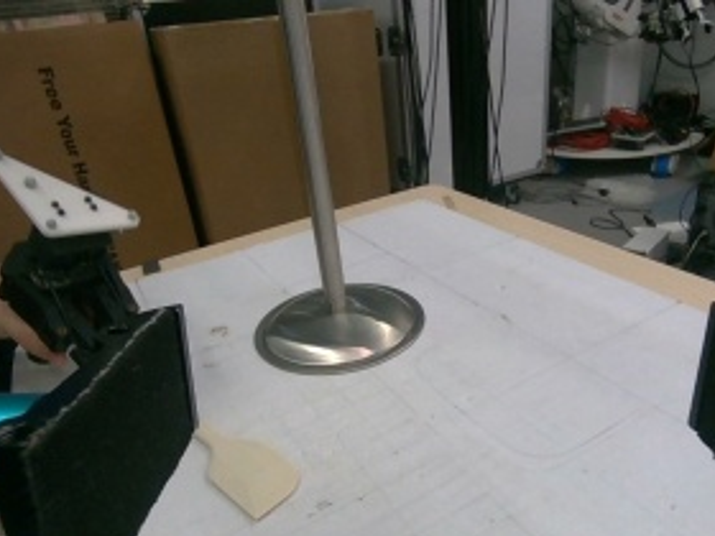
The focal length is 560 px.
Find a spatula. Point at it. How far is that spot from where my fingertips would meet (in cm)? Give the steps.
Where the fingertips would meet: pixel (426, 338), depth ≈ 11.2 cm
Spatula: pixel (248, 476), depth ≈ 33.9 cm
Forward = object depth − fingertip depth = 33.9 − 11.2 = 22.7 cm
Right of the fingertips ≈ -9.0 cm
Down from the fingertips ≈ 9.8 cm
Distance = √(forward² + right² + down²) = √(22.7² + (-9.0)² + 9.8²) = 26.3 cm
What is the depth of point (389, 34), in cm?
205.6
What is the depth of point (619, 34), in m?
2.652
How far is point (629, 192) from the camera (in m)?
2.575
